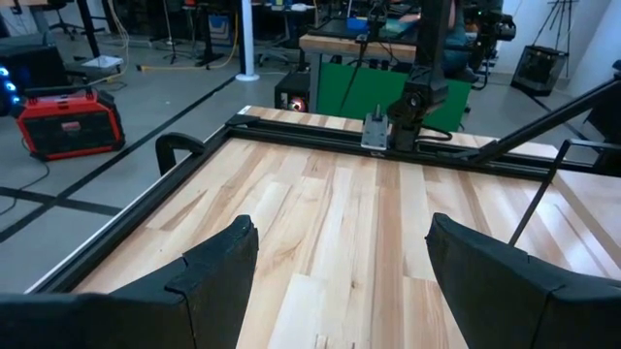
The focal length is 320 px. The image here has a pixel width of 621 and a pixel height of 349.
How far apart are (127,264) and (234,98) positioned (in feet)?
10.255

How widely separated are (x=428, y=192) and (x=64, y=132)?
2.458 metres

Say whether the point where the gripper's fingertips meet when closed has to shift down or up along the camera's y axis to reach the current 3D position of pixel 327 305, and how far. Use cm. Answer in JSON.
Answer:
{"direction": "down", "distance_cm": 12.6}

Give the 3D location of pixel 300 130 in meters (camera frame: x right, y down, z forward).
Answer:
(-0.030, -0.107, 0.713)

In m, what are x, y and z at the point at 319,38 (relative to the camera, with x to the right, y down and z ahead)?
(0.035, -0.809, 1.819)

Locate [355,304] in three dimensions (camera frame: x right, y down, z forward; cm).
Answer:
(4.8, 14.5, 35.6)

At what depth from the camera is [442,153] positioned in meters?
0.640

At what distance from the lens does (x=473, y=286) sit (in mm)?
79

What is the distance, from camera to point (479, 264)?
0.077 meters

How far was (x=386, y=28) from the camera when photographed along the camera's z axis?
1.842m

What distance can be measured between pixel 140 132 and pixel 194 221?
250.5 centimetres

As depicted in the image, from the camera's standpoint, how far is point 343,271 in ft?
1.301

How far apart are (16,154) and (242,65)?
2.381 meters

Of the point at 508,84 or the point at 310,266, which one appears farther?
the point at 508,84

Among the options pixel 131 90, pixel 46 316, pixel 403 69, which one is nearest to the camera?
pixel 46 316

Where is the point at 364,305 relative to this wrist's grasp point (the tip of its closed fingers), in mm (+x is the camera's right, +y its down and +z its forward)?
(47, 127, 246)

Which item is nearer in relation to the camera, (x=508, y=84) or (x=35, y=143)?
(x=35, y=143)

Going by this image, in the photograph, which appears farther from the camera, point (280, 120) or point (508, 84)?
point (508, 84)

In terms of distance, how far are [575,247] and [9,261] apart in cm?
206.2

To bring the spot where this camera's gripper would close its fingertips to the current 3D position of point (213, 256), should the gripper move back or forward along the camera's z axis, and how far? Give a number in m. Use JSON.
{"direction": "back", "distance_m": 0.035}

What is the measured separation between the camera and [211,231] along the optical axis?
0.445 meters

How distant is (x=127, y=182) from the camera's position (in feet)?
6.543

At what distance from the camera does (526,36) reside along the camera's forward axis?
3951mm

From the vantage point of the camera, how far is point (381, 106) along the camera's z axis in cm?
184.1

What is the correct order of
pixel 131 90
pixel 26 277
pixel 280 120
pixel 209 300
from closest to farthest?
pixel 209 300, pixel 280 120, pixel 26 277, pixel 131 90

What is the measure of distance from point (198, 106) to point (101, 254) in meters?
2.935

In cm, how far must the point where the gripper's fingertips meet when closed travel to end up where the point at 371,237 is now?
35.7
